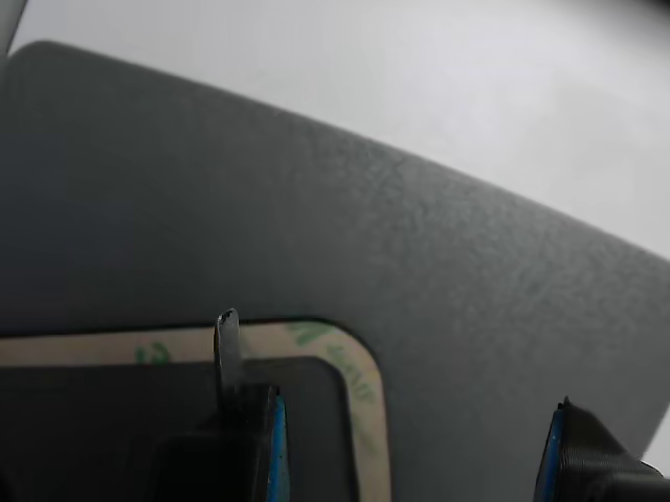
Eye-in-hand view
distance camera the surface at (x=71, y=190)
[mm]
Around 211 mm.
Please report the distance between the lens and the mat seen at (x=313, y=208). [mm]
About 211 mm from the camera.
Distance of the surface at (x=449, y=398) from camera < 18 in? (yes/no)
Yes
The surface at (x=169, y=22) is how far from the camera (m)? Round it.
It's about 0.20 m away.
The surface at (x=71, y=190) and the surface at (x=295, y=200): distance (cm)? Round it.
Roughly 7 cm in a straight line.
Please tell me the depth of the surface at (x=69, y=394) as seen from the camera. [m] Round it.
I'd say 0.22 m.
